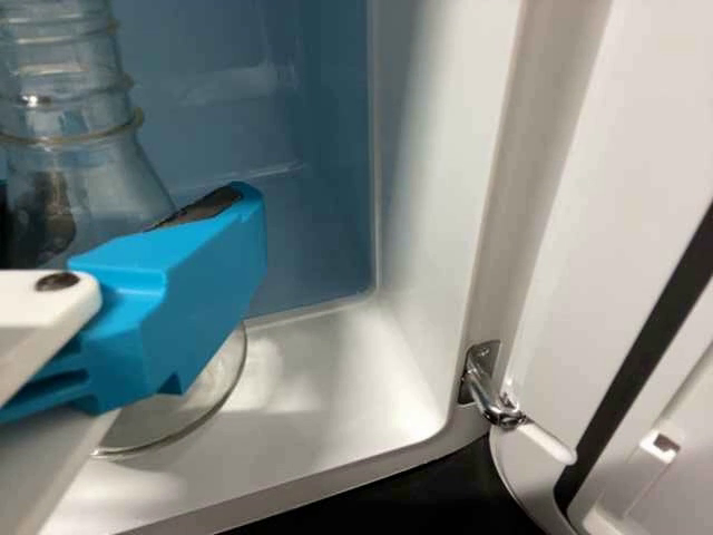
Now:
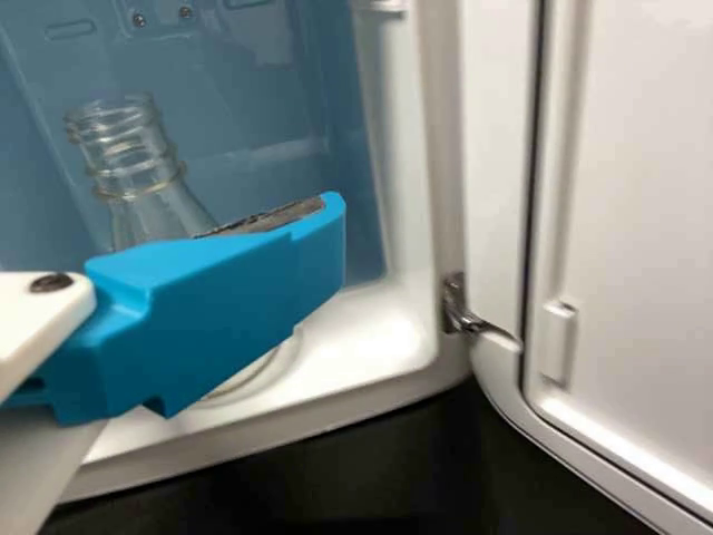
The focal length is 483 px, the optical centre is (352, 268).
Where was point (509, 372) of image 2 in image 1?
[548, 478]
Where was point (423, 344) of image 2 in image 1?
[428, 411]
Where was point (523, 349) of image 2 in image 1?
[575, 463]
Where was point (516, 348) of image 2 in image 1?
[563, 456]
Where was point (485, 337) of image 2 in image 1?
[520, 431]
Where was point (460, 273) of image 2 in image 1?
[494, 341]
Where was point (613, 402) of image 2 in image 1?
out of view
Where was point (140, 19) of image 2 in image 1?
out of view
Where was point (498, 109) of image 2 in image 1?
[640, 168]
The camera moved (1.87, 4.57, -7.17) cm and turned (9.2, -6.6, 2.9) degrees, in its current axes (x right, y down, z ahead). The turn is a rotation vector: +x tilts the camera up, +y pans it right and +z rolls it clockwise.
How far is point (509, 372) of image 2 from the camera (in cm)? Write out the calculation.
In image 1: (548, 478)
Lens distortion: small
Without the rotation = (548, 478) rotated by (-9.2, 6.6, -2.9) degrees = (653, 581)
Parallax in y = 581 - 372 = 209 px
Pixels from centre = 581 - 268 = 313 px
Depth = (focal length * move down - pixels from centre * move ahead) / parallax = (483 * 4.57 - 313 * (-7.17)) / 209 = (2207.31 - (-2244.21)) / 209 = 4451.52 / 209 = 21.3 cm
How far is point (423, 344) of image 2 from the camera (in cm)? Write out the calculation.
In image 1: (428, 411)
Lens distortion: small
Without the rotation = (428, 411) rotated by (-9.2, 6.6, -2.9) degrees = (503, 500)
Parallax in y = 500 - 344 = 156 px
Pixels from centre = 500 - 268 = 232 px
Depth = (focal length * move down - pixels from centre * move ahead) / parallax = (483 * 4.57 - 232 * (-7.17)) / 156 = (2207.31 - (-1663.44)) / 156 = 3870.75 / 156 = 24.8 cm
